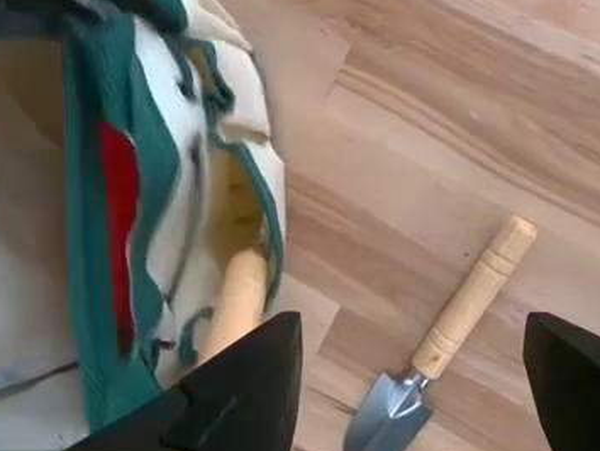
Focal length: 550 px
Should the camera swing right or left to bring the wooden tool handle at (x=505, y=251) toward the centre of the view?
right

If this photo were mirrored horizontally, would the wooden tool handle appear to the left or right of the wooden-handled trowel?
left

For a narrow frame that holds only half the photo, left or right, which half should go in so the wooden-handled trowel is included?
right

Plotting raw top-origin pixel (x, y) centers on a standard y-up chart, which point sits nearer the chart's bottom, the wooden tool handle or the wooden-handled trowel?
the wooden tool handle

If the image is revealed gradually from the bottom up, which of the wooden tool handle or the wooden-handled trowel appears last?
the wooden tool handle

